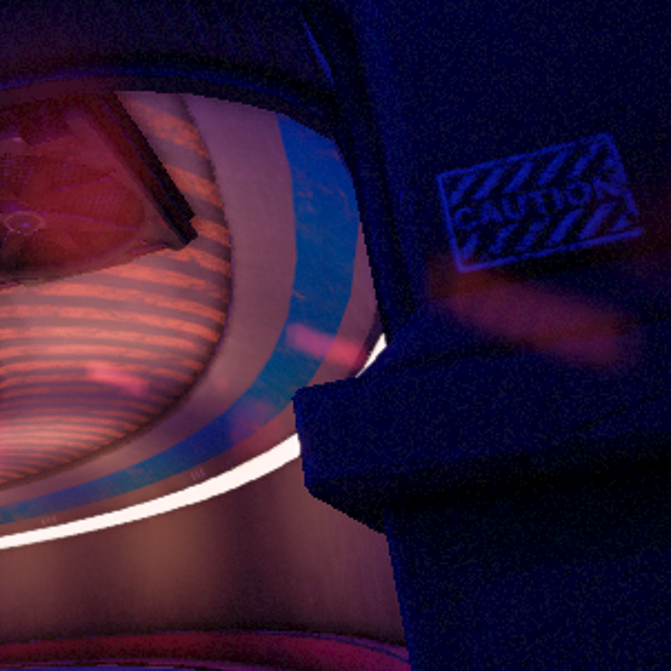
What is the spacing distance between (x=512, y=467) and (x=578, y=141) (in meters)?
1.99

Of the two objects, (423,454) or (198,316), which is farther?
(198,316)

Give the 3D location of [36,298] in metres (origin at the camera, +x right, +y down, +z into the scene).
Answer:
(-8.80, -1.08, 19.71)

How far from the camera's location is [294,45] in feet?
29.9

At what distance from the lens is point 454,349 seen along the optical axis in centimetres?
344

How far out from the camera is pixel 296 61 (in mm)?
9422

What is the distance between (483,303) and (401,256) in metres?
3.03

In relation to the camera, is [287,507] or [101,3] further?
[287,507]

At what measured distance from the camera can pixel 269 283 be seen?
60.5 feet

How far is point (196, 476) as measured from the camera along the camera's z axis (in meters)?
35.4

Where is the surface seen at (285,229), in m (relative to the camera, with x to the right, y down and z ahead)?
(-1.18, -2.26, 15.52)

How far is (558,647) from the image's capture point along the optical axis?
9.80 ft

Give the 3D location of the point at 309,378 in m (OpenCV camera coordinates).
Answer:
(-0.96, 1.42, 22.95)

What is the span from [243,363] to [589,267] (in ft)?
70.1

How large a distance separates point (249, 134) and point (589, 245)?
9.29 m

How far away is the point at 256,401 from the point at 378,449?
977 inches

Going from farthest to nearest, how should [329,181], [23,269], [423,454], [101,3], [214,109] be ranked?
[23,269] > [329,181] > [214,109] > [101,3] > [423,454]

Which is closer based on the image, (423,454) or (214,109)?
(423,454)

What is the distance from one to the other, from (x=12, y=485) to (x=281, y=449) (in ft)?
78.3

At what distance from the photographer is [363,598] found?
71.0 feet

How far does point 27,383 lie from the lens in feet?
86.7

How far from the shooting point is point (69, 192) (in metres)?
13.8

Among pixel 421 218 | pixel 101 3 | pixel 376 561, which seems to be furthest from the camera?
pixel 376 561
